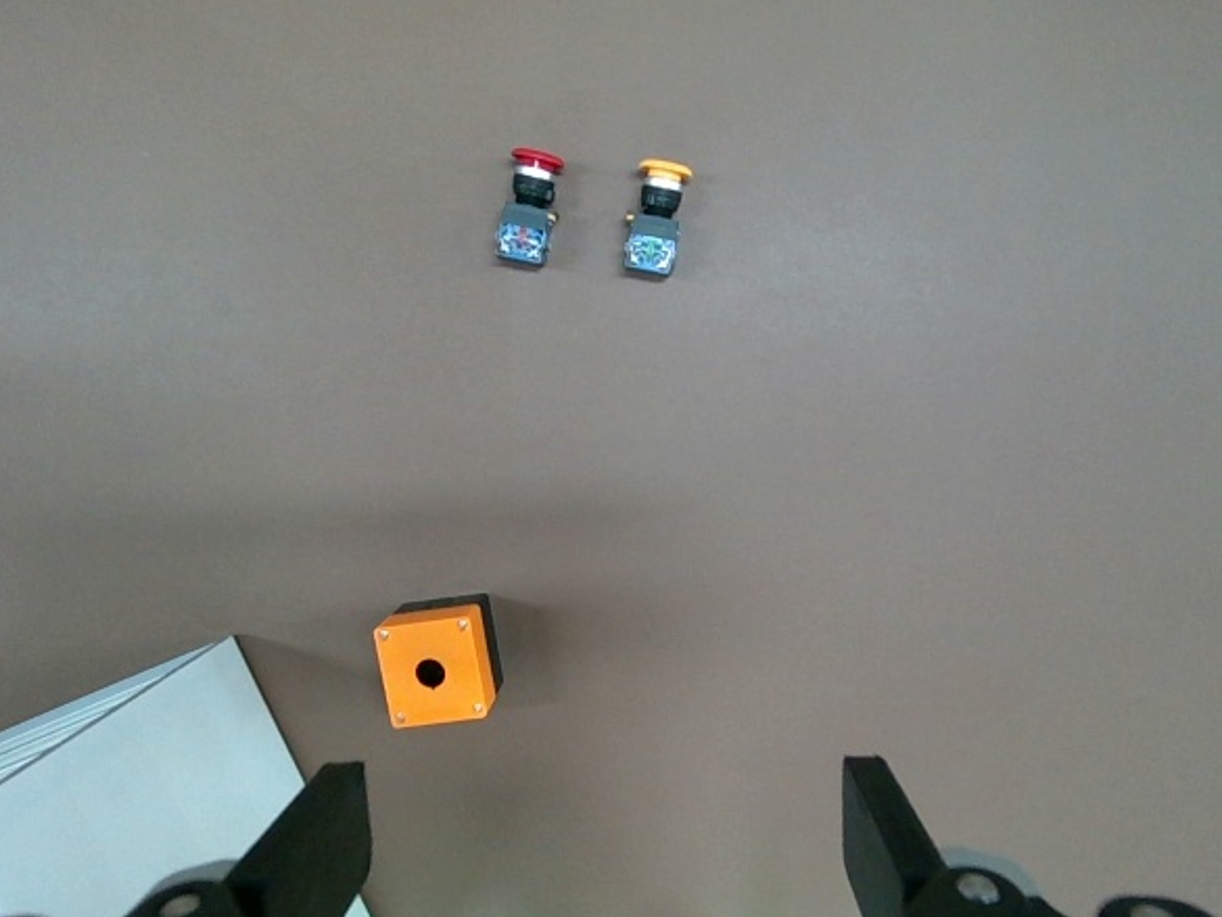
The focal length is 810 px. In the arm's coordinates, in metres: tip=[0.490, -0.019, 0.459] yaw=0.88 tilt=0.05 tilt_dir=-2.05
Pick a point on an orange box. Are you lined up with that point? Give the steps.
Orange box: at (437, 652)
Going straight down, the gripper lands at: (665, 481)
Gap right in the image ≈ -0.163 m
Gap up in the image ≈ -0.114 m
Image right, in the arm's axes = (cos(yaw), sin(yaw)) = (cos(0.88), sin(0.88)) = (0.637, 0.771)
Image up, in the arm's axes = (-sin(yaw), cos(yaw)) = (-0.771, 0.637)
Move = gap right × image right + gap up × image up = -0.163 × (0.637, 0.771) + (-0.114) × (-0.771, 0.637) = (-0.016, -0.198) m
Goal = tip + move = (0.490, -0.019) + (-0.016, -0.198) = (0.474, -0.217) m
Length of the move = √((-0.016)² + (-0.198)²) = 0.199 m
Lined up (within 0.02 m)? 0.199 ≥ 0.02, so no
